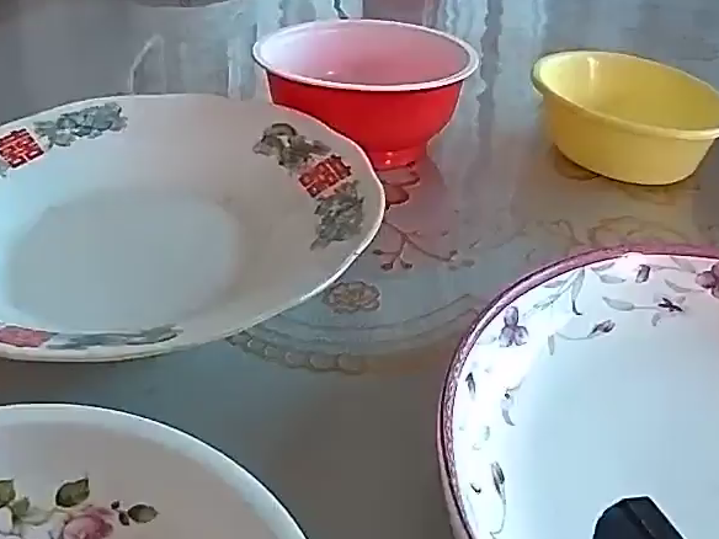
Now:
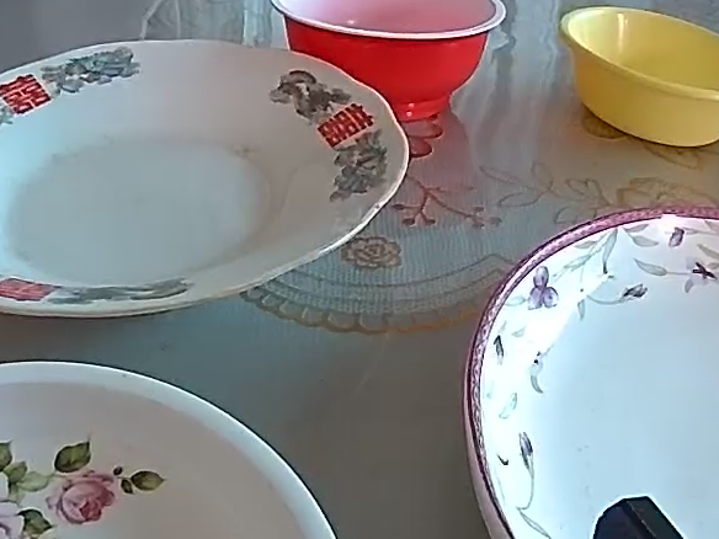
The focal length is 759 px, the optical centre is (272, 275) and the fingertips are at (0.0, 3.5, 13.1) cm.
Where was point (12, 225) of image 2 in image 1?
[9, 275]
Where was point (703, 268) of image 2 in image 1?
[670, 302]
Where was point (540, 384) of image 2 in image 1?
[511, 417]
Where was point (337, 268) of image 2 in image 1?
[319, 312]
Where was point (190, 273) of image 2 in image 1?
[179, 320]
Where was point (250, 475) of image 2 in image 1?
[238, 506]
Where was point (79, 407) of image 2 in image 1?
[77, 446]
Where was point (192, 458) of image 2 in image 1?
[184, 492]
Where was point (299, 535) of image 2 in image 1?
out of view
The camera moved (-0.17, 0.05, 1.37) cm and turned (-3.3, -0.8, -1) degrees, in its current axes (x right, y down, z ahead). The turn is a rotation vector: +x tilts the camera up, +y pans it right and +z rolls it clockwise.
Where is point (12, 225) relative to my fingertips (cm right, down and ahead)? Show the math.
In image 1: (9, 275)
Lens distortion: small
With the camera's turn undone = (9, 275) rotated by (3.3, 0.8, 1) degrees = (21, 227)
Parallax in x = 21 − 12 = 9 px, too small to triangulate
Estimated depth ≈ 27.0 cm
Right of the camera ≈ -9.6 cm
Down from the camera ≈ -1.8 cm
From the fingertips = (right, down, depth) − fingertips = (-9.6, -1.8, 27.0) − (0.0, 3.5, 13.1) = (-9.6, -5.3, 13.9) cm
Between the fingers? no
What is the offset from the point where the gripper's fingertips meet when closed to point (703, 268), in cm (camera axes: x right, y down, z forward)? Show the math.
In image 1: (670, 302)
Lens distortion: too large to triangulate
Estimated depth ≈ 23.9 cm
Right of the camera ≈ 15.4 cm
Down from the camera ≈ -0.2 cm
From the fingertips = (right, down, depth) − fingertips = (15.4, -0.2, 23.9) − (0.0, 3.5, 13.1) = (15.4, -3.7, 10.8) cm
Between the fingers? no
